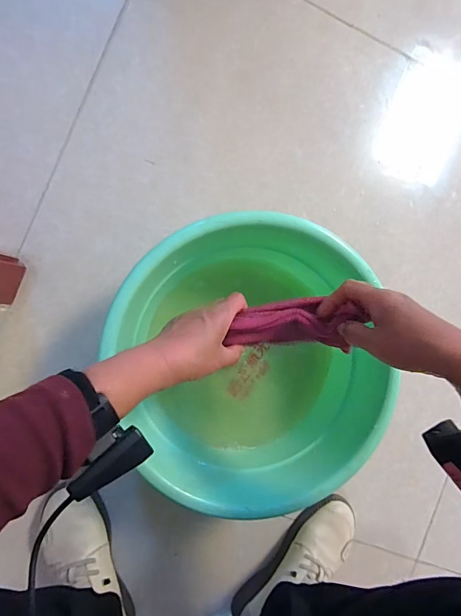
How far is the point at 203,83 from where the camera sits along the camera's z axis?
591 millimetres

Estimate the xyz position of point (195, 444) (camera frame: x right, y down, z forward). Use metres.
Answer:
(-0.051, 0.197, 0.547)

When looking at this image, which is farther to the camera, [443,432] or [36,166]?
[36,166]

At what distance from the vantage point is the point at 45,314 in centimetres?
56.3

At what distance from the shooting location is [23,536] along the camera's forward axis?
55.5 centimetres

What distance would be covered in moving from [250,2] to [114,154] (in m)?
0.32

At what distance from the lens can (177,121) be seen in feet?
1.94

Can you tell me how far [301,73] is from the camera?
0.62 meters

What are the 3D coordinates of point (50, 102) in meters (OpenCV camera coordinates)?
(-0.266, -0.304, 0.559)

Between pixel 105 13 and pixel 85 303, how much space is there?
0.44m

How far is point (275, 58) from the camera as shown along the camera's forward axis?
24.02 inches

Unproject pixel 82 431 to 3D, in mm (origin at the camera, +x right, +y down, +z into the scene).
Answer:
(-110, 92, 280)

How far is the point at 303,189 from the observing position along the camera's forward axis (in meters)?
0.63

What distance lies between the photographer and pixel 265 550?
62.4 cm

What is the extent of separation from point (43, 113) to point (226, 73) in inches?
11.22

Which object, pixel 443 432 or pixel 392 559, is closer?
pixel 443 432

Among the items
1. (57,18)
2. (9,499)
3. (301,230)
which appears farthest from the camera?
(57,18)

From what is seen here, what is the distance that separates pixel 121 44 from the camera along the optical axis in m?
0.57

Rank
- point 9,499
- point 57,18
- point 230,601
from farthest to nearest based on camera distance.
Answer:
point 230,601 → point 57,18 → point 9,499

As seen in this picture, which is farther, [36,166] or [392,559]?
[392,559]

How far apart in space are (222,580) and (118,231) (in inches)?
23.27

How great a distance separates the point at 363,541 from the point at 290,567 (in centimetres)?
15.8

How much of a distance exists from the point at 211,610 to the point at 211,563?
0.07 meters
